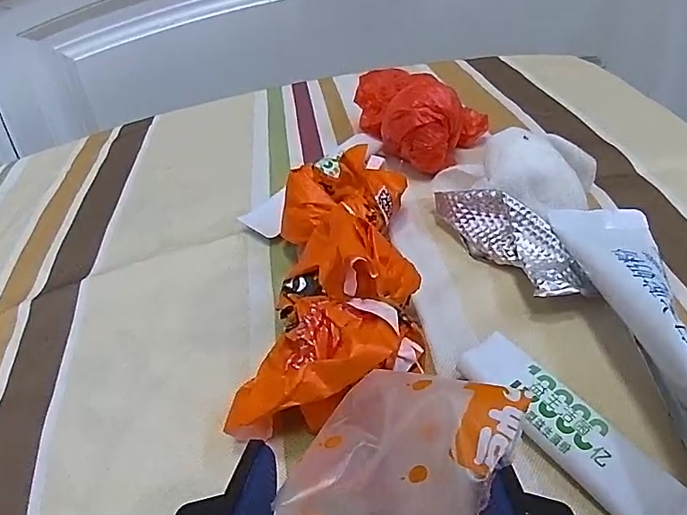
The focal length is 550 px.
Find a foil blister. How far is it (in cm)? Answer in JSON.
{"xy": [510, 241], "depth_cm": 20.8}
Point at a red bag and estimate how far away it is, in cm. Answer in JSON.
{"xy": [420, 118], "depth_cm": 24.7}
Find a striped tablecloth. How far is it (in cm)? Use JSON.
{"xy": [16, 367], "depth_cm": 20.6}
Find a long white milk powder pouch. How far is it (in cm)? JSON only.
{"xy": [670, 331], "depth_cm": 14.0}
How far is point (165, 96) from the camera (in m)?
0.49
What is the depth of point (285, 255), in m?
0.24
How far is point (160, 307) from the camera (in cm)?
22.2
